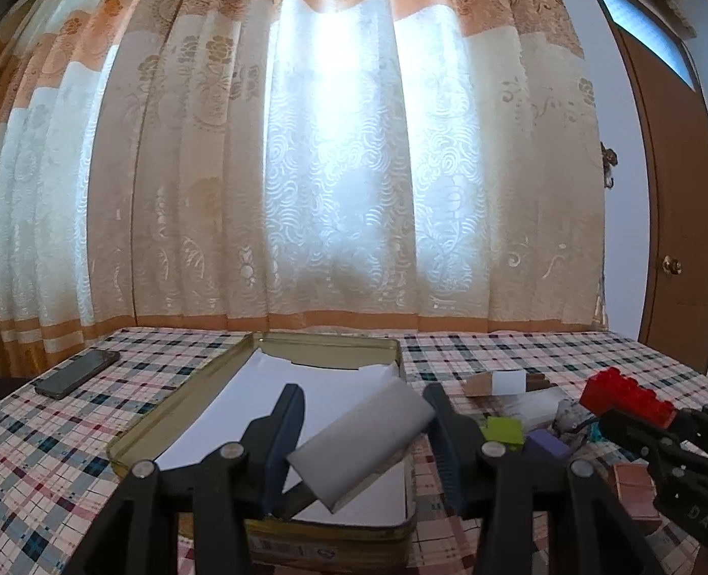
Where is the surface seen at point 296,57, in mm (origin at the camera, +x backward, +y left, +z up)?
(-465, 110, 442)

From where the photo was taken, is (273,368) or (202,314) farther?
(202,314)

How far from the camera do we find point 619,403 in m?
0.115

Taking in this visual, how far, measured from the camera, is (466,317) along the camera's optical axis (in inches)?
22.72

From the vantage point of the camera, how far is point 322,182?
555 mm

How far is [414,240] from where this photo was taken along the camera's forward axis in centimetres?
54.3

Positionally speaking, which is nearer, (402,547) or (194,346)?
(402,547)

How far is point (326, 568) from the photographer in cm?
11.7

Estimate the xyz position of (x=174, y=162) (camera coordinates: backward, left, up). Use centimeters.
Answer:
(-48.9, 34.4, 24.6)

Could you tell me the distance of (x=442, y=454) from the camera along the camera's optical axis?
0.263 ft

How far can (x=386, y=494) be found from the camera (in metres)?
0.178

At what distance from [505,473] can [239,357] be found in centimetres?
34.7

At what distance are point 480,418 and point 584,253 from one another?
508 millimetres

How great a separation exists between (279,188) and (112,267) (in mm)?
398

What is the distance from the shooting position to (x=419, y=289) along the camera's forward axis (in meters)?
0.573

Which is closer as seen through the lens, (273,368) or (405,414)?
(405,414)

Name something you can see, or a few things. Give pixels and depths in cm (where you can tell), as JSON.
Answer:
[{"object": "open gold tin", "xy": [133, 432], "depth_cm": 16.1}, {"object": "pale grey block", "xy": [365, 447], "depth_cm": 8.3}, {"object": "phone", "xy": [77, 373]}, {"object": "purple block", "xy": [549, 444], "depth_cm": 17.4}]

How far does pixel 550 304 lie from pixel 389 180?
1.394 feet
